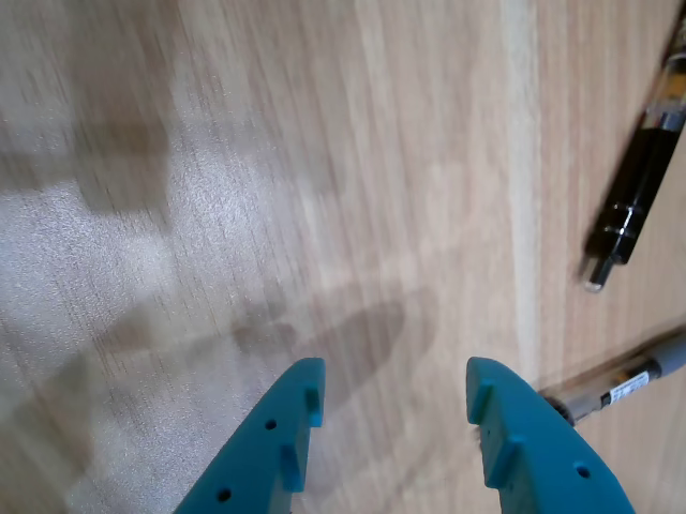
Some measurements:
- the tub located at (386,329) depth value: can't see any tub
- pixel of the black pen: (635,193)
